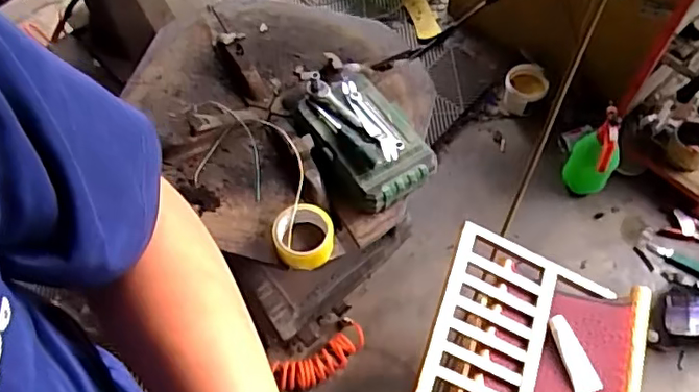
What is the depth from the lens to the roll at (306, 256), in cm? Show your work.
Opposite edges: (303, 203), (303, 270)
Physical size parallel to the image plane ≈ 10.4 cm
Size in pixels = 270 - 203 = 67 px
Focal length ≈ 620 px
Distance = focal length * physical size / size in pixels = 620 * 10.4 / 67 = 96.2 cm
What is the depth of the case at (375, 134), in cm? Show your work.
Opposite edges: (312, 78), (407, 195)
Physical size parallel to the image plane ≈ 25.1 cm
Size in pixels = sqrt((407 - 312)^2 + (195 - 78)^2) = 151 px
Distance = focal length * physical size / size in pixels = 620 * 25.1 / 151 = 103.1 cm
